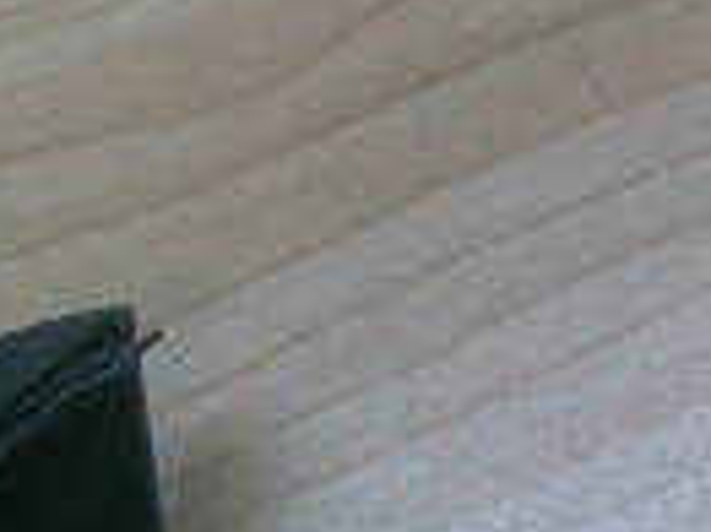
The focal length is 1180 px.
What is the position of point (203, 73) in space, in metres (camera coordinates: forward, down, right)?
(0.131, -0.020, -0.015)

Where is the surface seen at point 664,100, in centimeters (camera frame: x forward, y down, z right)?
(12.0, -1.7, 3.2)

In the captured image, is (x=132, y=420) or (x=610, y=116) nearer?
(x=132, y=420)

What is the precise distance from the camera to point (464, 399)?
0.365ft

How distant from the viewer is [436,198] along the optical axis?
12.0 centimetres

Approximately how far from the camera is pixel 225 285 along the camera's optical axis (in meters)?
0.121

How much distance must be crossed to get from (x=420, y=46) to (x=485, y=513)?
0.167 ft

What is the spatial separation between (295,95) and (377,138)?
0.034 ft

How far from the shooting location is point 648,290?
11.2 cm

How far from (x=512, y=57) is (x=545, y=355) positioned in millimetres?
34

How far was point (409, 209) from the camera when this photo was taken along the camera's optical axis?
12.0 centimetres

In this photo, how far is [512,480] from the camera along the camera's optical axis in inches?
4.22

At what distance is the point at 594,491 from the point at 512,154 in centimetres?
3.6

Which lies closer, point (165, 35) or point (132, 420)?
point (132, 420)

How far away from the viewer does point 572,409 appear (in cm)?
10.9

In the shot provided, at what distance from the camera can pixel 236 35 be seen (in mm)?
133

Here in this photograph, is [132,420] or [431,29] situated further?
[431,29]

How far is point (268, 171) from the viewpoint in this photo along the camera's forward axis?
0.411ft

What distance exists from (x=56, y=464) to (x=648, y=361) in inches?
2.19

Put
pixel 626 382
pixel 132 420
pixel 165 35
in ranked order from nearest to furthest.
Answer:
1. pixel 132 420
2. pixel 626 382
3. pixel 165 35

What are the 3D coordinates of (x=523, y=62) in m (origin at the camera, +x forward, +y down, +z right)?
(0.125, -0.022, 0.018)

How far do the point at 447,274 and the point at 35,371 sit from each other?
4.7 centimetres

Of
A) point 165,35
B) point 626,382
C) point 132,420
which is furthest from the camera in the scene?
point 165,35
